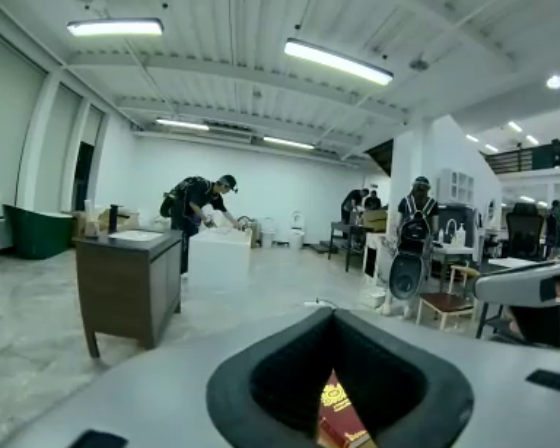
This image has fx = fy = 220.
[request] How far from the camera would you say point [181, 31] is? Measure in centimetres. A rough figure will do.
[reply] Roughly 197 centimetres.
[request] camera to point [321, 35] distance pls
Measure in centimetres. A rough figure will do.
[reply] Roughly 179 centimetres.
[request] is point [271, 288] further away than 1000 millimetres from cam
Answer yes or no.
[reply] Yes.
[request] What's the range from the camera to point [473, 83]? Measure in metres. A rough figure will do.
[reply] Roughly 1.55 metres.
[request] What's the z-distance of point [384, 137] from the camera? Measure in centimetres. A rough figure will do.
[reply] Roughly 363 centimetres.
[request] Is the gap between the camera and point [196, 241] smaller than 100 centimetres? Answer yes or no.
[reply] No.
